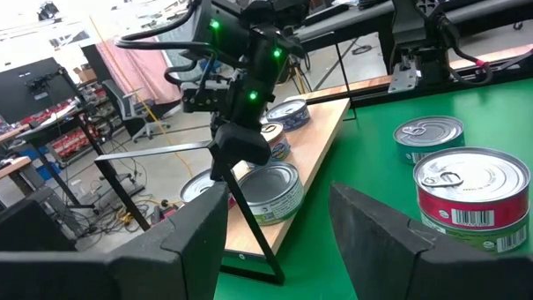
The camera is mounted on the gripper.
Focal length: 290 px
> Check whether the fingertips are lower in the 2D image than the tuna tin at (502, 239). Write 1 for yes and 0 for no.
0
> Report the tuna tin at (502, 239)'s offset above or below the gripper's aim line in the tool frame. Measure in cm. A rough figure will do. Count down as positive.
10
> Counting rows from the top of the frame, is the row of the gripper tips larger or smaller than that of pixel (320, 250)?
smaller
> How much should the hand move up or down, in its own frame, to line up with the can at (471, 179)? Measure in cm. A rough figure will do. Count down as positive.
6
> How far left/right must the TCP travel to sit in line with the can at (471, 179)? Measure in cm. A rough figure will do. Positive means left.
-19
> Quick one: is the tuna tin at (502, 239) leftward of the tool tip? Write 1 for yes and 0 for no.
0
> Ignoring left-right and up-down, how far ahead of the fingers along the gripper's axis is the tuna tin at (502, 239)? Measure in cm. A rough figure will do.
10
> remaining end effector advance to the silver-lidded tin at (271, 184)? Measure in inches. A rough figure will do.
8
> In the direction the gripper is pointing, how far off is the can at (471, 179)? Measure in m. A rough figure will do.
0.13
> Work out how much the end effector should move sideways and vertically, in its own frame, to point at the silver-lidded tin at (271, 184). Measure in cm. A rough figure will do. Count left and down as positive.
(-1, 11)
